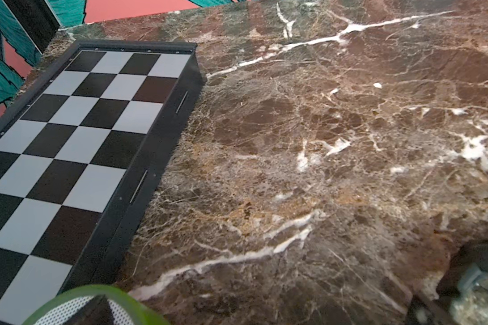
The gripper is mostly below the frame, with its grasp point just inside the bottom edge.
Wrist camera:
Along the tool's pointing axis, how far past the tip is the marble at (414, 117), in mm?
The marble at (414, 117): 150 millimeters.

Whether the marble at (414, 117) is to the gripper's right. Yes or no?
yes

